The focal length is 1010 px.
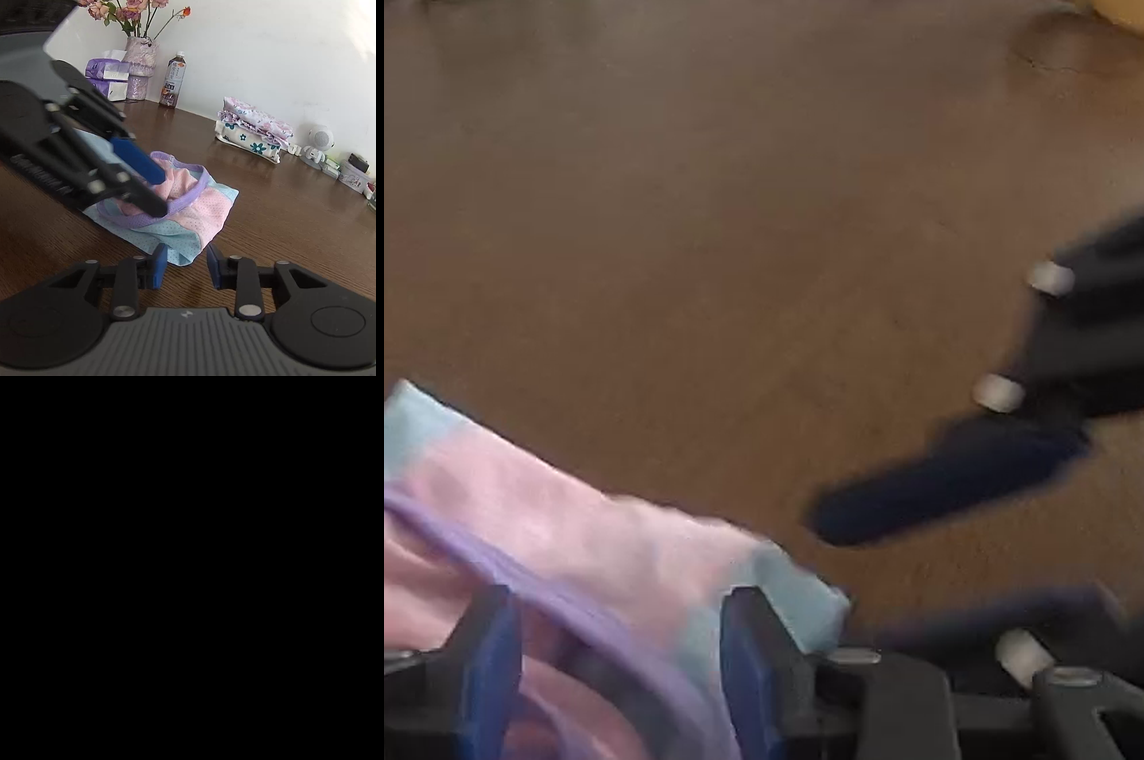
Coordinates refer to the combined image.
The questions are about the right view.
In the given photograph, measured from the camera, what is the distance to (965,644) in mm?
170

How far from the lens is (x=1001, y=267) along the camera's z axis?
0.33m

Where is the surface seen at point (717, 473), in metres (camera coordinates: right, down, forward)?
(-0.012, 0.024, 0.258)

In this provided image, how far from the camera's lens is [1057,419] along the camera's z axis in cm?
18.3

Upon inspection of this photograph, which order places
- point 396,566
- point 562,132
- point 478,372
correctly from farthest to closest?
point 562,132, point 478,372, point 396,566

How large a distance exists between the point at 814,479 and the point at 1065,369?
0.295ft

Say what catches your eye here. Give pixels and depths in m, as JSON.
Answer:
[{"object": "brown table", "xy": [624, 182], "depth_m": 0.391}]

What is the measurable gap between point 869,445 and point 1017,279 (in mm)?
99

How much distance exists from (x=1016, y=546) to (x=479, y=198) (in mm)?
259

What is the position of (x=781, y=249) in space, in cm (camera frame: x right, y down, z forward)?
(0.7, -4.5, 34.6)

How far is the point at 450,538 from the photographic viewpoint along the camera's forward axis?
192 millimetres

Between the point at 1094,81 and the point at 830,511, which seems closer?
the point at 830,511

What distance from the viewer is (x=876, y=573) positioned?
229 millimetres

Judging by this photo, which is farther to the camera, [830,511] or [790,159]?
[790,159]

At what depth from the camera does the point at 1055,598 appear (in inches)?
6.35

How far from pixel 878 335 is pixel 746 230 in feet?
0.25

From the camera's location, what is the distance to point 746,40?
0.53m

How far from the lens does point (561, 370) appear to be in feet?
0.97
